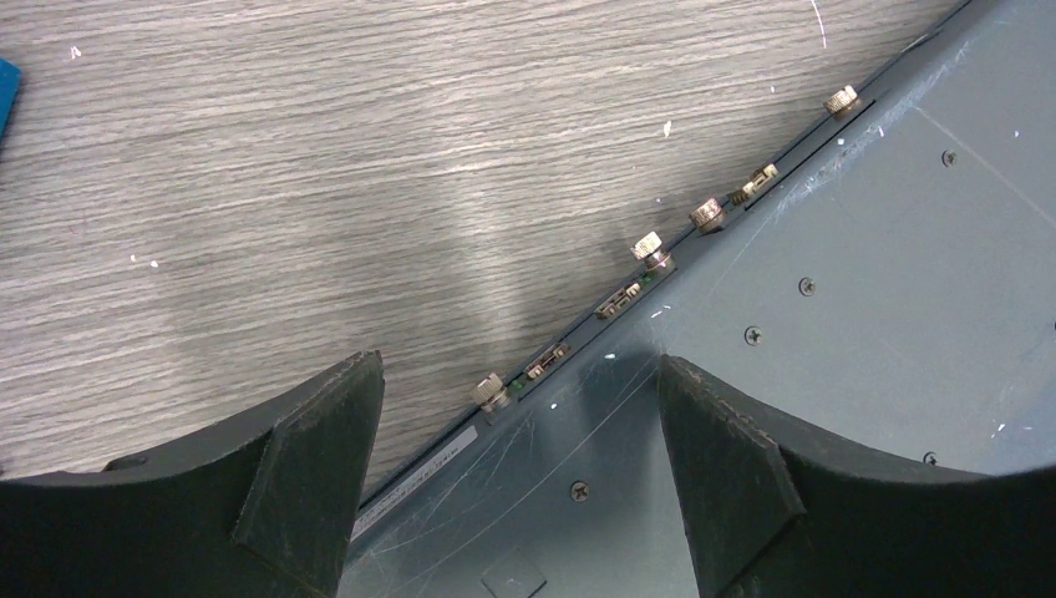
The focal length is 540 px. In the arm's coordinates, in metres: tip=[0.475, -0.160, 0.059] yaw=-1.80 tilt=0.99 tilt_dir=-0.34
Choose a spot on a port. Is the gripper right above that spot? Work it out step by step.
Port: pixel (559, 349)
Spot straight below the gripper: (501, 365)
Offset right in the image: about 0.014 m
Offset up in the image: about 0.004 m
Image right, in the arm's axes = (cos(yaw), sin(yaw)) = (cos(-1.80), sin(-1.80)) = (-0.227, -0.974)
Image up, in the arm's axes = (-sin(yaw), cos(yaw)) = (0.974, -0.227)
Move = offset right * image right + offset up * image up = 0.014 * (-0.227, -0.974) + 0.004 * (0.974, -0.227) = (0.001, -0.015) m
New position = tip + move = (0.475, -0.160) + (0.001, -0.015) = (0.476, -0.175) m
Length of the move = sqrt(0.001^2 + (-0.015)^2) = 0.015 m
Lined up (within 0.02 m)? 0.015 < 0.02, so yes
